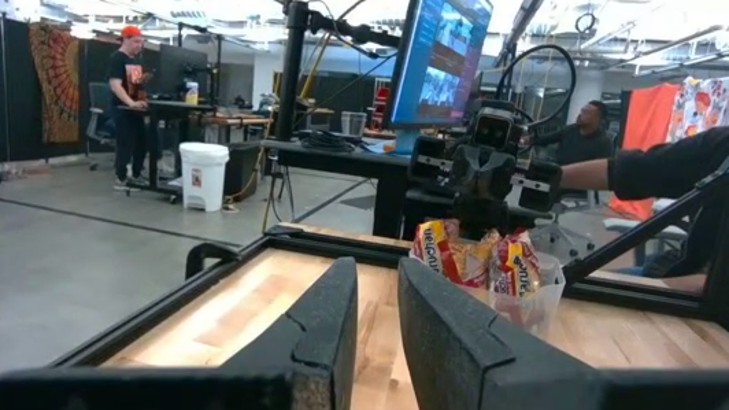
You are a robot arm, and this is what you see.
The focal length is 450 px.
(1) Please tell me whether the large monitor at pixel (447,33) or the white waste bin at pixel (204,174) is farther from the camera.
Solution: white waste bin
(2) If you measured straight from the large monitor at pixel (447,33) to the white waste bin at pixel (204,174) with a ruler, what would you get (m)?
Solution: 3.28
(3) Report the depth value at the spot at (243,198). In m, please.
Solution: 4.62
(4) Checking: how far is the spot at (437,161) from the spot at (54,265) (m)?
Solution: 2.80
